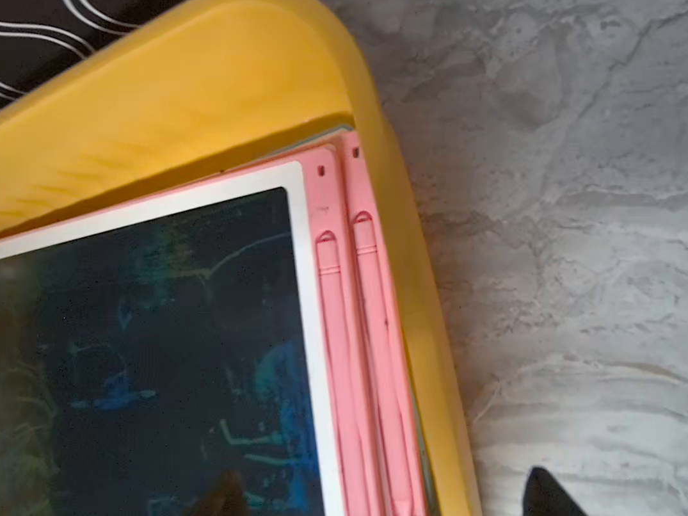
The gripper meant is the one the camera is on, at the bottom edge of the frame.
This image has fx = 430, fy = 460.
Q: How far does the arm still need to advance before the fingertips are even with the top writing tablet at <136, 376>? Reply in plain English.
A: The top writing tablet at <136, 376> lies ahead of the gripper tips, along the gripper axis, by 0.100 metres.
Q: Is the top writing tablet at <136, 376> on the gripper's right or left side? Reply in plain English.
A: To center on the top writing tablet at <136, 376>, the arm must translate left.
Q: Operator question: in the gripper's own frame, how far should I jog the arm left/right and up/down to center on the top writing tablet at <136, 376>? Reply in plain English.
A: To center the top writing tablet at <136, 376> on the tool axis, the gripper moves 0.125 metres to the left and 0.056 metres down.
